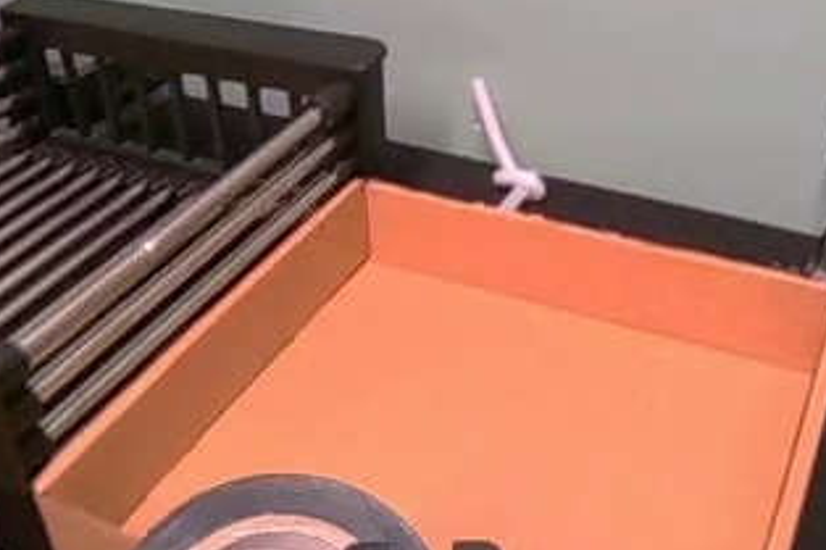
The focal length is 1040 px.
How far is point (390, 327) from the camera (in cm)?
42.0
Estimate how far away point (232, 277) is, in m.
0.377
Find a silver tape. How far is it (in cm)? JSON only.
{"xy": [269, 530], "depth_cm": 18.6}
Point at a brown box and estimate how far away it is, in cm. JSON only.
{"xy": [593, 401], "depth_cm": 37.6}
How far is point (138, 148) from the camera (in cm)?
51.8
